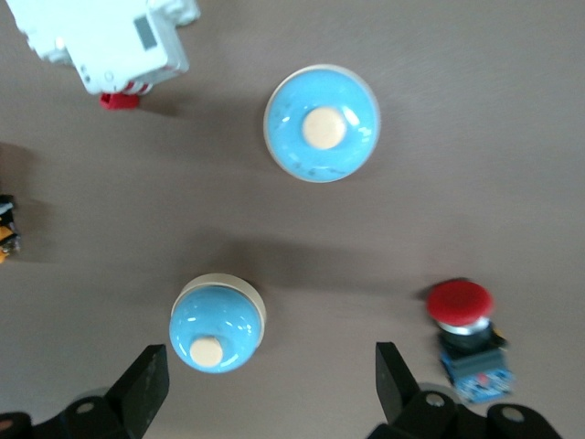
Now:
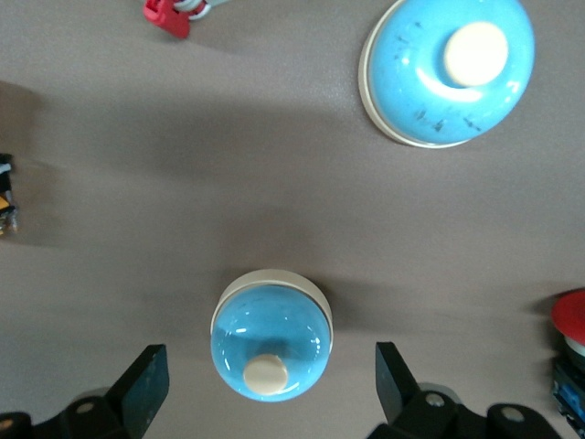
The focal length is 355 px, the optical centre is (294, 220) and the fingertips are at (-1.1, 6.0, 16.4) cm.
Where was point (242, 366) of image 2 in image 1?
[190, 345]
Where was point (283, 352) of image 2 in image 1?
[220, 335]
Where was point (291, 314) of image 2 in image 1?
[227, 307]
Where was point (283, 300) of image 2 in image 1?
[221, 297]
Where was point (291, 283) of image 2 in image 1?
[227, 283]
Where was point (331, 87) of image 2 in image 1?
[244, 139]
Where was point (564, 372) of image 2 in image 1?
[441, 344]
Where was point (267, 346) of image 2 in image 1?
[208, 331]
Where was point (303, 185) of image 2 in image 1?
[232, 210]
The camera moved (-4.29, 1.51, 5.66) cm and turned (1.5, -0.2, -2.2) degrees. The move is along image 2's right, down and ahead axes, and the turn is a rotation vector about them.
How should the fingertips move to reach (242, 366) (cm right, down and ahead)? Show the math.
Match in image 1: (190, 345)
Lens distortion: small
With the camera's turn undone = (190, 345) rotated by (-1.5, 0.2, 2.2) degrees = (185, 351)
Disparity in x = 185 − 242 = -57 px
Pixels from centre = 185 − 294 = -109 px
Depth = (focal length × move right − pixels from centre × move ahead) ÷ disparity = (355 × (-4.29) − (-109) × 5.66) ÷ (-57) = (-1522.95 − (-616.94)) ÷ (-57) = -906.01 ÷ (-57) = 15.9 cm
Right of the camera = (x − centre x) × depth ÷ focal length = (242 − 294) × 15.9 ÷ 355 = -2.3 cm
Down from the camera = (y − centre y) × depth ÷ focal length = (366 − 220) × 15.9 ÷ 355 = 6.5 cm
From the fingertips = (right, down, depth) − fingertips = (-2.3, 6.5, 15.9) − (-1.1, 6.0, 16.4) = (-1.2, 0.5, -0.5) cm
Is that point where the fingertips would close? yes
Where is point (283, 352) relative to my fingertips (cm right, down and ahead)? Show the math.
Match in image 1: (220, 335)
Lens distortion: small
With the camera's turn undone = (220, 335) rotated by (-1.5, 0.2, 2.2) degrees = (216, 342)
Disparity in x = 216 − 283 = -67 px
Pixels from centre = 216 − 294 = -78 px
Depth = (focal length × move right − pixels from centre × move ahead) ÷ disparity = (355 × (-4.29) − (-78) × 5.66) ÷ (-67) = (-1522.95 − (-441.48)) ÷ (-67) = -1081.47 ÷ (-67) = 16.1 cm
Right of the camera = (x − centre x) × depth ÷ focal length = (283 − 294) × 16.1 ÷ 355 = -0.5 cm
Down from the camera = (y − centre y) × depth ÷ focal length = (352 − 220) × 16.1 ÷ 355 = 6.0 cm
From the fingertips = (right, down, depth) − fingertips = (-0.5, 6.0, 16.1) − (-1.1, 6.0, 16.4) = (0.6, 0.0, -0.3) cm
Is that point where the fingertips would close? yes
